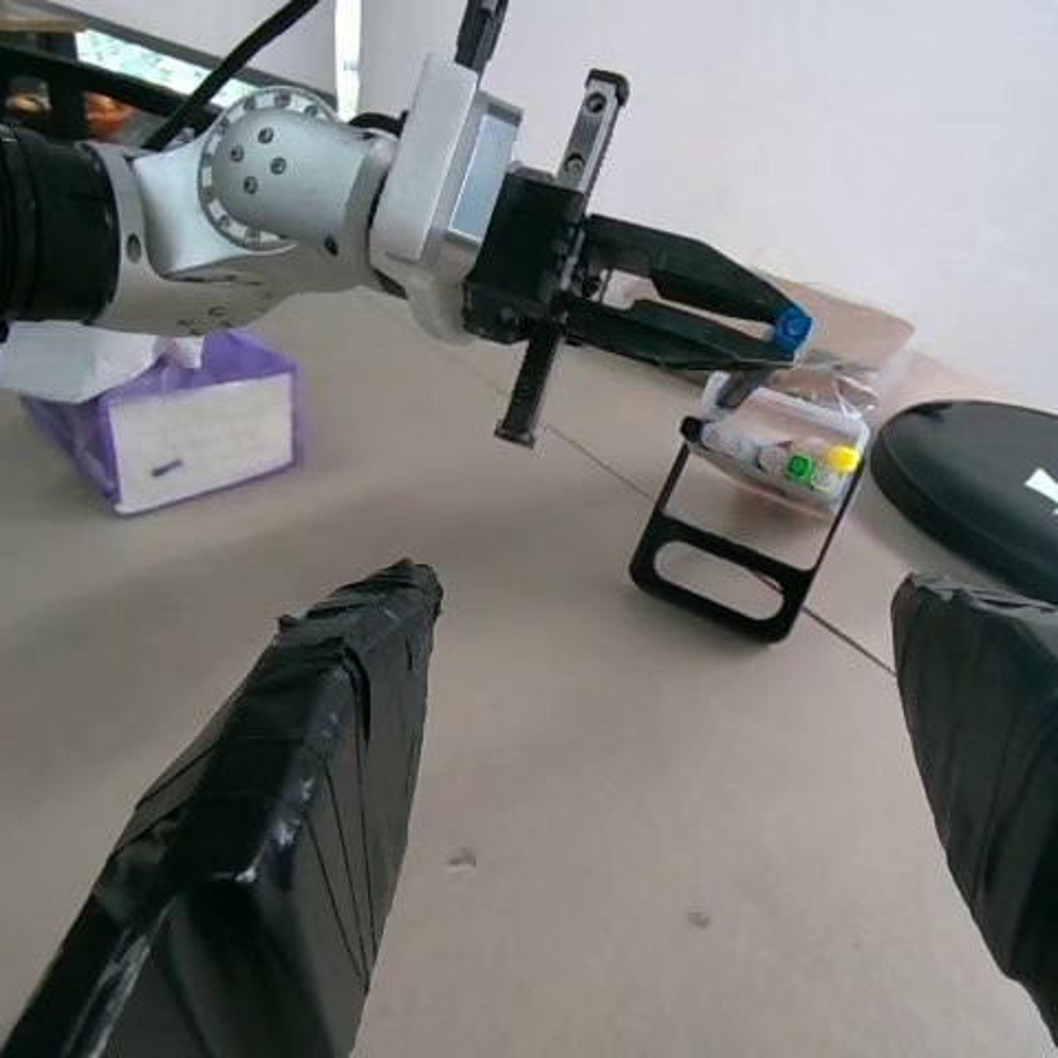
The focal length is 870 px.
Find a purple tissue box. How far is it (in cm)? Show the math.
Position in the image: (181, 430)
Edges: (75, 460), (299, 385)
Apparent span = √((299 - 75)² + (460 - 385)²) = 236 px
True span ≈ 9.9 cm
Depth = focal length · true span / apparent span = 870 · 9.9 / 236 = 36.5 cm
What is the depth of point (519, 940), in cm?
23.6
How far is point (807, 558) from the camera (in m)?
0.35
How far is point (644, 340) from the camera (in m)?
0.28
